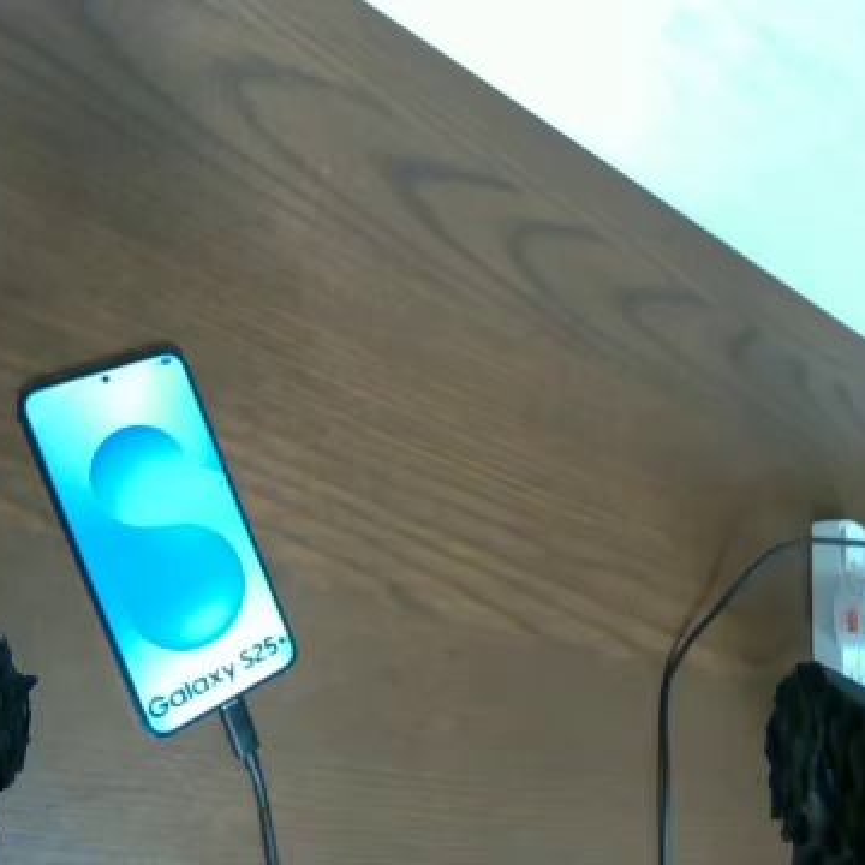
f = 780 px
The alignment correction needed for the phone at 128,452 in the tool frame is 11.6 centimeters to the left and 8.4 centimeters down.
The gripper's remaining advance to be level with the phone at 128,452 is 22.9 centimeters.
